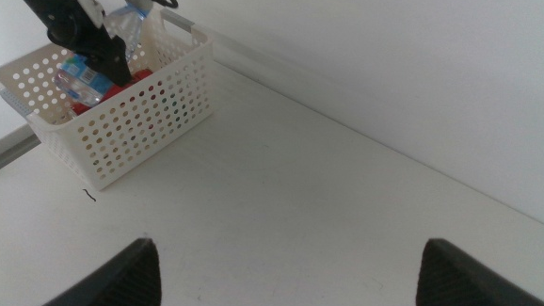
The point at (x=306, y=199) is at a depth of 60.5 centimetres.
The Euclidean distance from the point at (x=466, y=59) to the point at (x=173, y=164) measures 42.2 centimetres.
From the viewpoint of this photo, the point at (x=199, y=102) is 68.1 centimetres away.
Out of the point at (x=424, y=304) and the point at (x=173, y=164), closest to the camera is the point at (x=424, y=304).
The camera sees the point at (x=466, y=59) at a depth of 51.6 centimetres.
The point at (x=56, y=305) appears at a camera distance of 8.0 centimetres.
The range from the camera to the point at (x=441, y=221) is 58.3 centimetres.
